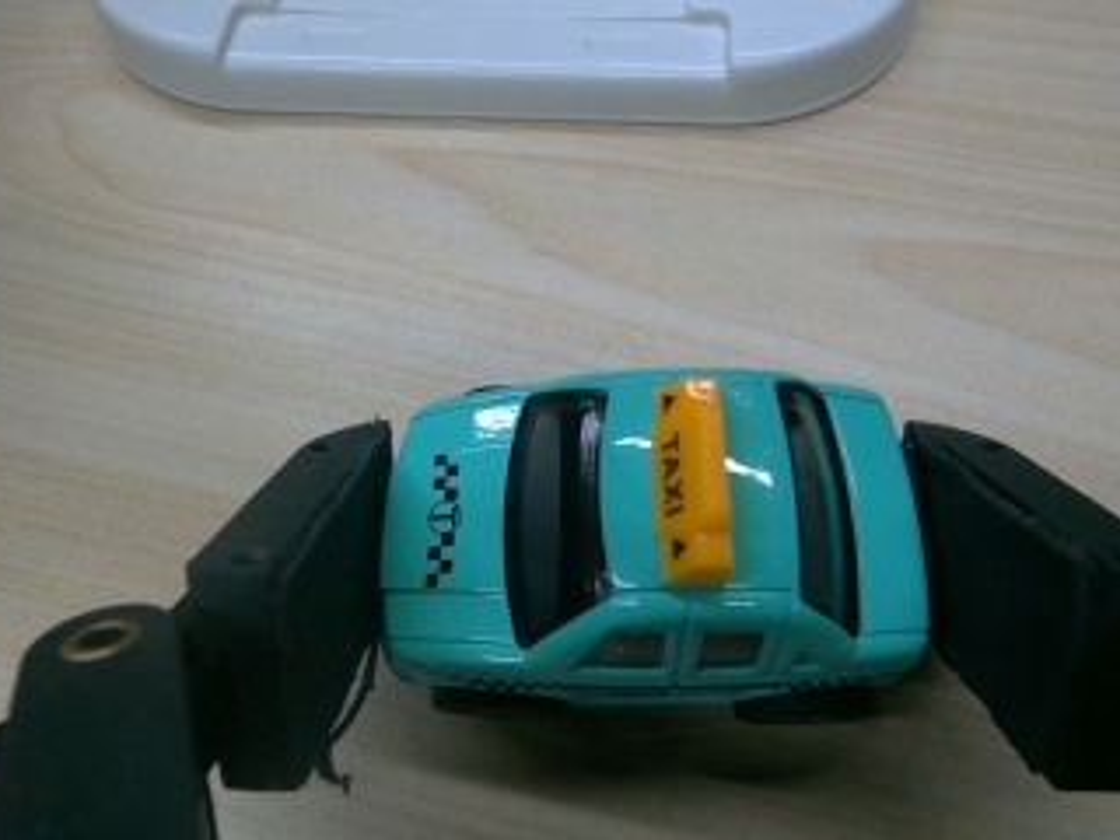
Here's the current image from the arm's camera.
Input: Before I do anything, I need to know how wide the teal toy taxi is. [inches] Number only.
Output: 1.5
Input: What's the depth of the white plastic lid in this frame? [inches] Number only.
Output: 5.4
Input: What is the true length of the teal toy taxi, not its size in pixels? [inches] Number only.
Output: 2.3
